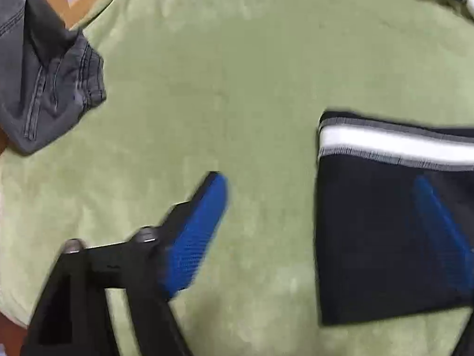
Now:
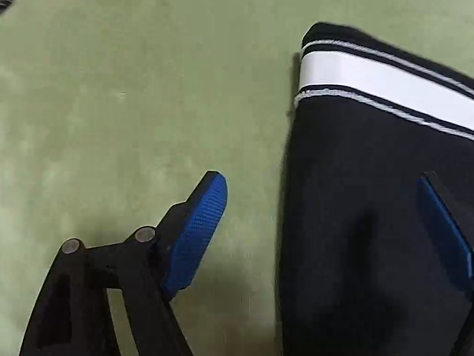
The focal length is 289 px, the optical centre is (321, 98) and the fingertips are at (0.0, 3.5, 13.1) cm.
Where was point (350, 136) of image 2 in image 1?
[349, 179]
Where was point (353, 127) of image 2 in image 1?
[351, 173]
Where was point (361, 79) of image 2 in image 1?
[355, 139]
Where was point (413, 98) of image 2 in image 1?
[388, 147]
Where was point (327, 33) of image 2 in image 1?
[334, 113]
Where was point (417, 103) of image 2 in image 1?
[391, 150]
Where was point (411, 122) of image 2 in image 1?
[387, 164]
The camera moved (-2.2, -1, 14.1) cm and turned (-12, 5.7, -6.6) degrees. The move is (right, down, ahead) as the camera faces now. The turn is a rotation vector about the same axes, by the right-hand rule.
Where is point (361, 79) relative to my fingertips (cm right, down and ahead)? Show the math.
In image 1: (355, 139)
Lens distortion: small
Corrected for the turn = (355, 139) rotated by (12, -5.7, 6.6) degrees = (324, 80)
Disparity in x = 324 - 361 = -37 px
Pixels from centre = 324 - 321 = 3 px
Depth = (focal length × move right - pixels from centre × move ahead) / disparity = (289 × (-2.2) - 3 × 14.1) / (-37) = (-635.8 - 42.3) / (-37) = -678.1 / (-37) = 18.3 cm
Right of the camera = (x - centre x) × depth / focal length = (361 - 321) × 18.3 / 289 = 2.5 cm
Down from the camera = (y - centre y) × depth / focal length = (79 - 98) × 18.3 / 289 = -1.2 cm
From the fingertips = (right, down, depth) - fingertips = (2.5, -1.2, 18.3) - (0.0, 3.5, 13.1) = (2.5, -4.7, 5.2) cm
Between the fingers? no
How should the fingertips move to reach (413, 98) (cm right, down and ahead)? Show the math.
In image 1: (388, 147)
Lens distortion: small
Corrected for the turn = (388, 147) rotated by (12, -5.7, 6.6) degrees = (355, 91)
Disparity in x = 355 - 413 = -58 px
Pixels from centre = 355 - 321 = 34 px
Depth = (focal length × move right - pixels from centre × move ahead) / disparity = (289 × (-2.2) - 34 × 14.1) / (-58) = (-635.8 - 479.4) / (-58) = -1115.2 / (-58) = 19.2 cm
Right of the camera ≈ 6.4 cm
Down from the camera ≈ -0.1 cm
From the fingertips = (right, down, depth) - fingertips = (6.4, -0.1, 19.2) - (0.0, 3.5, 13.1) = (6.4, -3.6, 6.1) cm
Between the fingers? no
